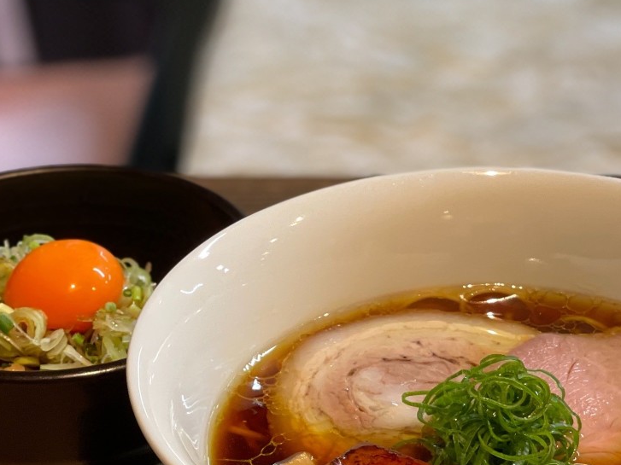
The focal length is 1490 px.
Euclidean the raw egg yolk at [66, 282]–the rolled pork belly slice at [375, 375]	4.5 inches
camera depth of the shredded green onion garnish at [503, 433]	16.2 inches
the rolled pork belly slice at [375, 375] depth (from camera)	18.1 inches
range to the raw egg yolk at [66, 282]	19.7 inches
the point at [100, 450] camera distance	17.1 inches
